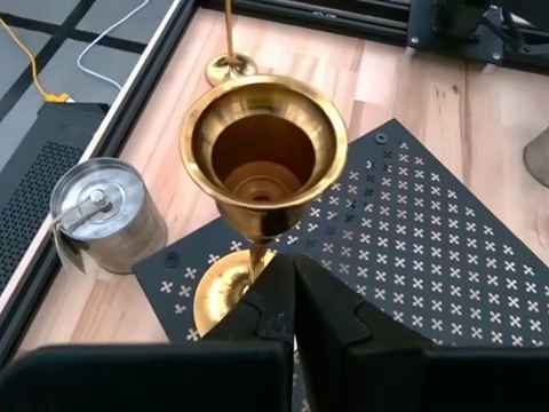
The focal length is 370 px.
1. If I'm looking through this camera, how far away is the gold candle holder located at [259, 172]?
A) 91 mm
B) 141 mm
A
2. If I'm looking through this camera, how far away is the spot at [462, 188]?
A) 115 mm
B) 76 mm
C) 173 mm
D) 260 mm
D
3. If I'm looking through this camera, how far away is the spot at [118, 25]?
A) 3036 mm
B) 1803 mm
B
4. If I'm looking through this camera, how far away is the spot at [130, 291]?
A) 347 mm
B) 747 mm
A
5. If I'm looking through this camera, how far away is the spot at [391, 115]?
A) 268 mm
B) 152 mm
C) 471 mm
C
